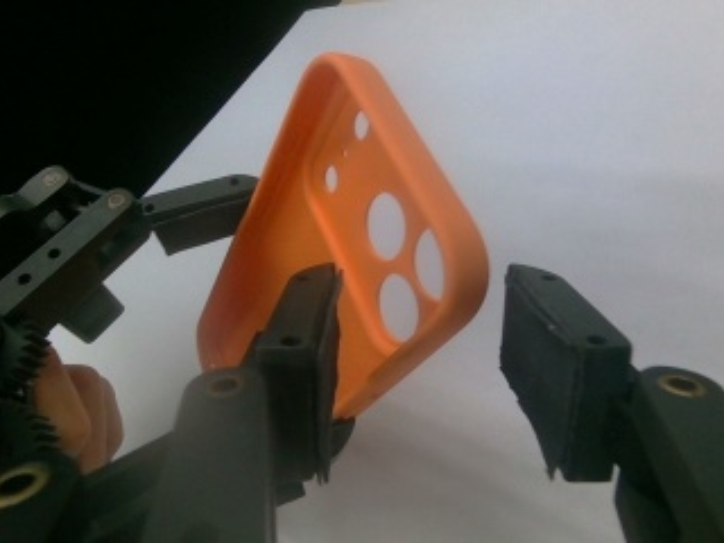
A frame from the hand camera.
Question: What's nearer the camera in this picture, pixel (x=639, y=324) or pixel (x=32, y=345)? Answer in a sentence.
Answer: Depth-wise, of pixel (x=639, y=324) and pixel (x=32, y=345), the nearer is pixel (x=32, y=345).

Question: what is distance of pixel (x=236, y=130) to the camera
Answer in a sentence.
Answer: Pixel (x=236, y=130) is at a depth of 475 mm.

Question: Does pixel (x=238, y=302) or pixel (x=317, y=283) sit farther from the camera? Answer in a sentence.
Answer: From the camera's viewpoint, the farther of pixel (x=238, y=302) and pixel (x=317, y=283) is pixel (x=238, y=302).

